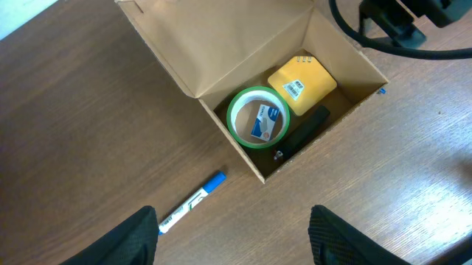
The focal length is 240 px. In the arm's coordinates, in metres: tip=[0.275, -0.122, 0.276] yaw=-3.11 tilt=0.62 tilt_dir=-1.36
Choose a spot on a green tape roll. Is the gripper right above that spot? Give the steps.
Green tape roll: pixel (256, 93)
Where the gripper would land: (257, 182)
Error right in the picture ≈ -0.001 m
Error up in the picture ≈ 0.131 m
Picture right, in the arm's axes = (cos(yaw), sin(yaw)) = (cos(-3.11), sin(-3.11)) = (-1.000, -0.032)
Picture up, in the arm's axes = (-sin(yaw), cos(yaw)) = (0.032, -1.000)
Move = error right · picture right + error up · picture up = -0.001 · (-1.000, -0.032) + 0.131 · (0.032, -1.000) = (0.005, -0.131) m
Target = tip + move = (0.275, -0.122) + (0.005, -0.131) = (0.280, -0.253) m
Distance to move = √(0.005² + (-0.131)²) = 0.131 m
Lined up (within 0.02 m)? 0.131 ≥ 0.02, so no
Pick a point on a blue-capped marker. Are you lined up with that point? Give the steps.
Blue-capped marker: pixel (218, 179)
Where the gripper would land: (257, 182)
Error right in the picture ≈ -0.060 m
Error up in the picture ≈ 0.004 m
Picture right, in the arm's axes = (cos(yaw), sin(yaw)) = (cos(-3.11), sin(-3.11)) = (-1.000, -0.032)
Picture up, in the arm's axes = (-sin(yaw), cos(yaw)) = (0.032, -1.000)
Move = error right · picture right + error up · picture up = -0.060 · (-1.000, -0.032) + 0.004 · (0.032, -1.000) = (0.060, -0.002) m
Target = tip + move = (0.275, -0.122) + (0.060, -0.002) = (0.335, -0.124) m
Distance to move = √(0.060² + (-0.002)²) = 0.060 m
Lined up (within 0.02 m)? 0.060 ≥ 0.02, so no
